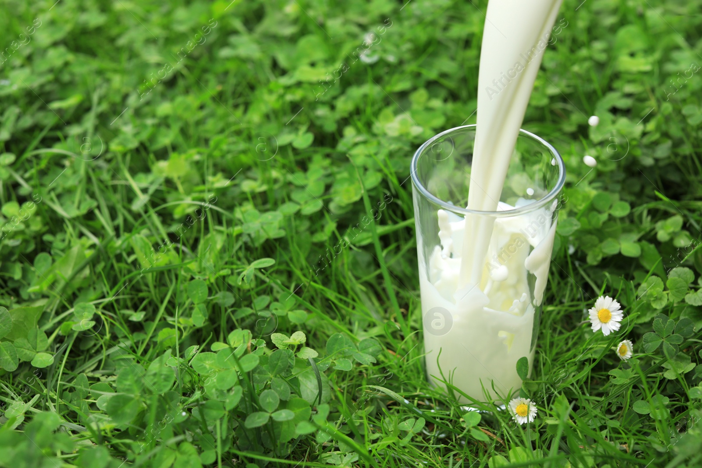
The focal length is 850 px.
how wide the clear glass at (502,268) is?
A: 41 mm
B: 69 mm
B

what depth is the glass rim at
A: 613 mm
B: 262 mm
C: 400 mm
C

the depth at the clear glass at (502,268)?
A: 432 mm
B: 1902 mm
C: 906 mm
D: 206 mm
A

How far would I have to move to get from the clear glass at (502,268) to the glass rim at (488,213) in a straight line?
A: 94 mm
B: 43 mm
B

What's the physical length of the glass rim?
A: 628 mm
B: 153 mm
C: 75 mm
D: 310 mm
C

